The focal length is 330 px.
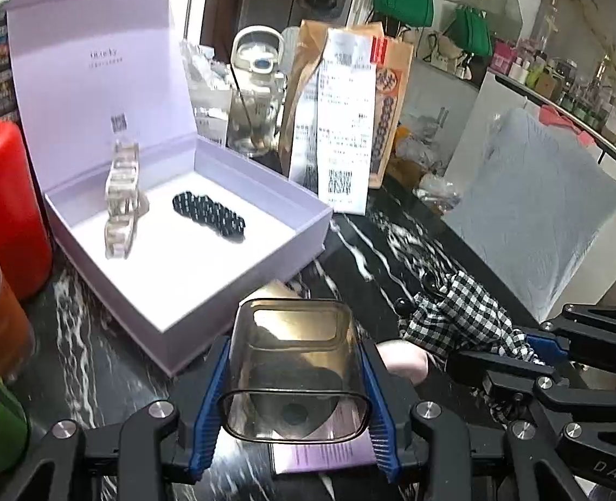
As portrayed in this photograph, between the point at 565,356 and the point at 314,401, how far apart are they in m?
0.133

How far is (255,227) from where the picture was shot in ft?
1.244

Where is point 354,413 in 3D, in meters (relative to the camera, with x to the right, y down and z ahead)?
(0.014, 0.047, 0.088)

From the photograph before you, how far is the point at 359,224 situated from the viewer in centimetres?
44.1

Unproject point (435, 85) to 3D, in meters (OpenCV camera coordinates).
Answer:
(0.940, -1.204, 2.098)

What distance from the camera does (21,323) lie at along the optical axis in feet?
0.603

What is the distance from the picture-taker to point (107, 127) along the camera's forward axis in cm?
30.8

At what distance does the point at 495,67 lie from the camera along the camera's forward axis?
1417 millimetres

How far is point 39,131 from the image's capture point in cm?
24.1

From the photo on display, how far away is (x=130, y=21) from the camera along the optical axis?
11.49 inches

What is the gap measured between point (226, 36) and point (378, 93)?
12.424ft

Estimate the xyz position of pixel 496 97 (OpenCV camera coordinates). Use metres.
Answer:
(1.019, -0.819, 1.445)

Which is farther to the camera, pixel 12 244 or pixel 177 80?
pixel 177 80

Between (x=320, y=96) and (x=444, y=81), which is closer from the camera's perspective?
(x=320, y=96)

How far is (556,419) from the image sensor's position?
0.088 metres

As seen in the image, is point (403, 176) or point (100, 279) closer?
point (100, 279)

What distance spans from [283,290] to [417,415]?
8.01 inches

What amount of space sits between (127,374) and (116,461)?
18.9 centimetres

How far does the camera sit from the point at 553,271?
0.734 meters

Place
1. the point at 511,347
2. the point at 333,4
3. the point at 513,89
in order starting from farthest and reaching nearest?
the point at 333,4 → the point at 513,89 → the point at 511,347

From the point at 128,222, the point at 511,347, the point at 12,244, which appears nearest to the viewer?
the point at 511,347

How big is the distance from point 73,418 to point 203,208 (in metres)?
0.253

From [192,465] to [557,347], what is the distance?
6.42 inches
